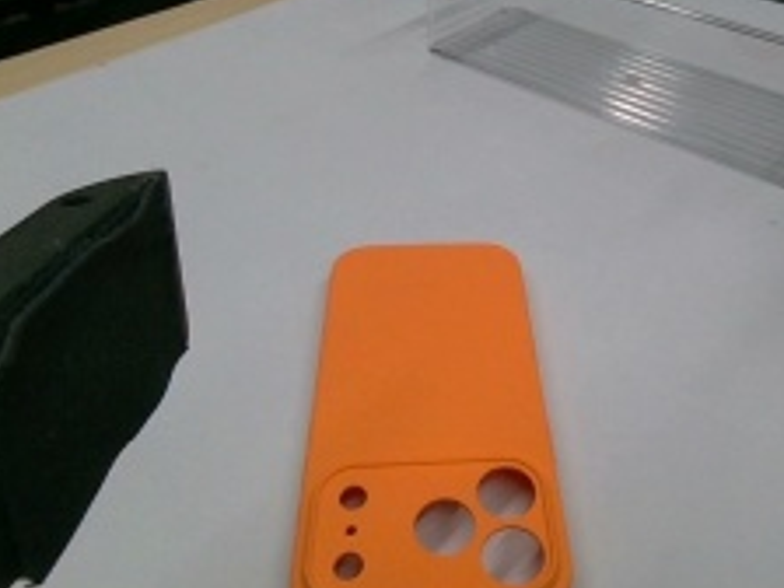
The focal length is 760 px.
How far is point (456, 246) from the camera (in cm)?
31.3
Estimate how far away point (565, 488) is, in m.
0.237
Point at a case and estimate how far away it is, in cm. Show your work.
Pixel: (432, 425)
Edge pixels: (309, 432), (551, 432)
Size in pixels = 551 - 309 = 242 px
Physical size ~ 7.5 cm
Depth = focal length * physical size / size in pixels = 760 * 7.5 / 242 = 23.6 cm
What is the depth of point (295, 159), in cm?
38.5
